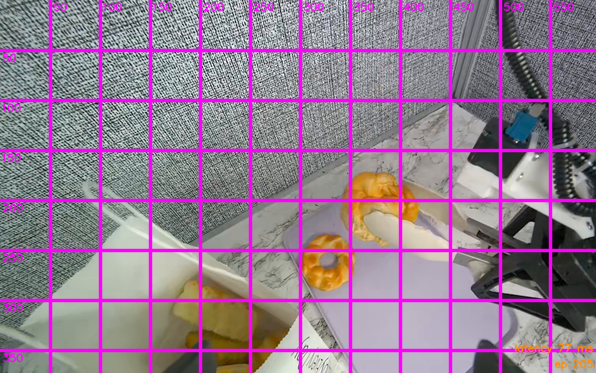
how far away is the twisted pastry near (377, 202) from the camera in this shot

~256 millimeters

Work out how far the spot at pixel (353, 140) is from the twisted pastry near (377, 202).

~465 millimeters

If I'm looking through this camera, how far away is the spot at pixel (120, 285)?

~305 millimeters

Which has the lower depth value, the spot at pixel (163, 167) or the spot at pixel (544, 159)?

the spot at pixel (544, 159)

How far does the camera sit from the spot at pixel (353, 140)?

~698 millimeters

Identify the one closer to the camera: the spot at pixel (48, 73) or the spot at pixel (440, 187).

the spot at pixel (48, 73)

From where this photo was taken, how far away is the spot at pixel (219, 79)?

~479 millimeters

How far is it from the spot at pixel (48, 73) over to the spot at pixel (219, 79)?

~200 millimeters

